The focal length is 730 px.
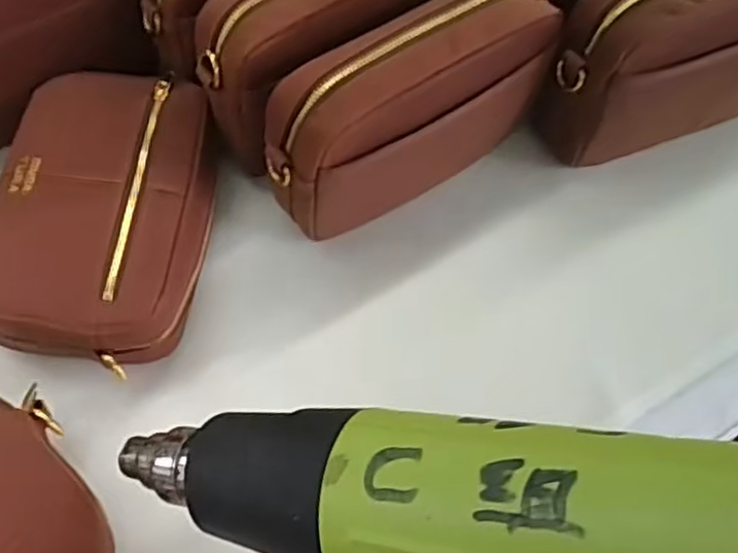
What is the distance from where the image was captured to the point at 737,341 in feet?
1.526

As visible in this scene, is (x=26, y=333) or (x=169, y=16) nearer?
(x=26, y=333)

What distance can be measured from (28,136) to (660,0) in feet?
1.265

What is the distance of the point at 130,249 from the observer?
41.6 cm

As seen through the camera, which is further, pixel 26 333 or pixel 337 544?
pixel 26 333

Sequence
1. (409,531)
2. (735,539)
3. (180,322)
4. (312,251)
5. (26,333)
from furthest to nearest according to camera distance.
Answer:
(312,251) → (180,322) → (26,333) → (409,531) → (735,539)

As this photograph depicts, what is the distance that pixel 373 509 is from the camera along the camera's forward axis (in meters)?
0.248

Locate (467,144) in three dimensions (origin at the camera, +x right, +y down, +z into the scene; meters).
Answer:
(0.063, -0.085, 0.480)

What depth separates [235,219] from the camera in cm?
48.9

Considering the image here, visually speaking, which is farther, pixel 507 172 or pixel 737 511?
pixel 507 172

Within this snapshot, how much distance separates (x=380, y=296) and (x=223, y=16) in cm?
19.9

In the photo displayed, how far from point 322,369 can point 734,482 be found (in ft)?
0.910

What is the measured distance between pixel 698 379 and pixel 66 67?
447 millimetres

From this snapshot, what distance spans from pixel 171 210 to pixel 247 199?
0.243 ft

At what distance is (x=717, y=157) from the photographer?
0.518 meters

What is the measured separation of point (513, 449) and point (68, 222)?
11.77 inches

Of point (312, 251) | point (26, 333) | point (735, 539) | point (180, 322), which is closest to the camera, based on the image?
point (735, 539)

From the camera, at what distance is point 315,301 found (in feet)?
1.548

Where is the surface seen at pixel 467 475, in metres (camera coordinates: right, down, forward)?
(0.031, 0.064, 0.238)

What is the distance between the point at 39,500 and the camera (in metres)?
0.355

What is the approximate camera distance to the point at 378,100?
15.60 inches

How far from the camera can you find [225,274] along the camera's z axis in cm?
47.1

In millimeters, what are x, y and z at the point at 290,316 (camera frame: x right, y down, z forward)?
(-51, 26, 466)
